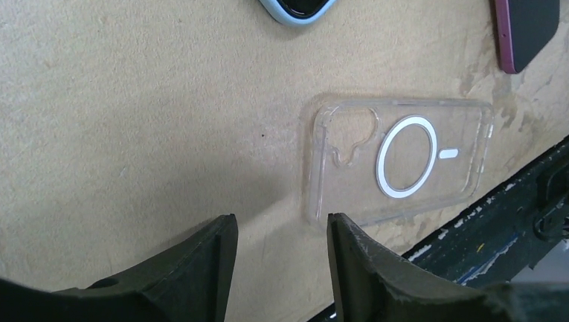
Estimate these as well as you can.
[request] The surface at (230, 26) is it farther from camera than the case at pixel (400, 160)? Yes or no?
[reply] no
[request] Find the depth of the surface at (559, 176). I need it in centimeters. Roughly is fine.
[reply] 30 centimeters
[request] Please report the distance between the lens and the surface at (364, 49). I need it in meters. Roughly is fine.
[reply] 0.17 meters
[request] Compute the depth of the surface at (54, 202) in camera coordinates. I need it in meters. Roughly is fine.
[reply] 0.12 meters
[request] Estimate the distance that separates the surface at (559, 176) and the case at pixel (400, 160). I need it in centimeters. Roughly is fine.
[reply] 21 centimeters
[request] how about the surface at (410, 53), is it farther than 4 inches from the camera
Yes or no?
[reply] yes
